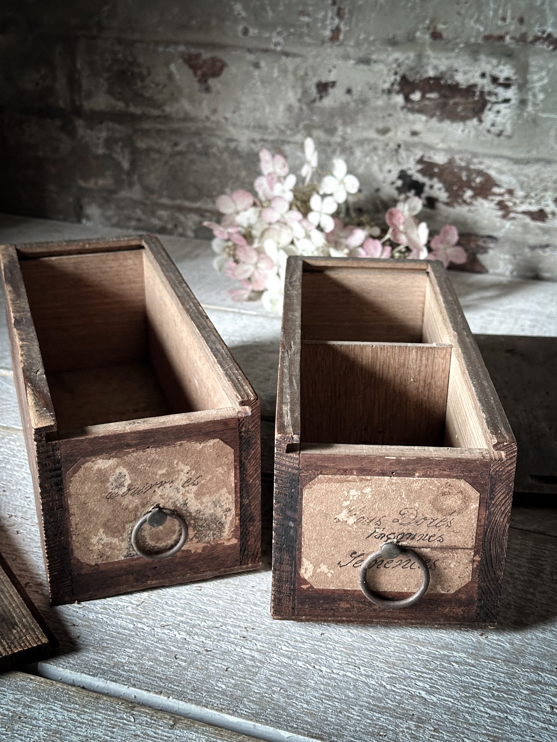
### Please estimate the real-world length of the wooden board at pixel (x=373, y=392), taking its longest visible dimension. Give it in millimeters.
Maybe 85 mm.

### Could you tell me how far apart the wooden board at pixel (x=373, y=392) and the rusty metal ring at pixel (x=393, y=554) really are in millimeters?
Best guess: 151 mm.

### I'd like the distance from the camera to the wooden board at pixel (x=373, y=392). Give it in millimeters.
694 mm from the camera.

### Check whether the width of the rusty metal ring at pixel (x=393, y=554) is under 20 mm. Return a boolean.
False

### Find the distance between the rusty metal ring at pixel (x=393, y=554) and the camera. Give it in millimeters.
563 mm from the camera.

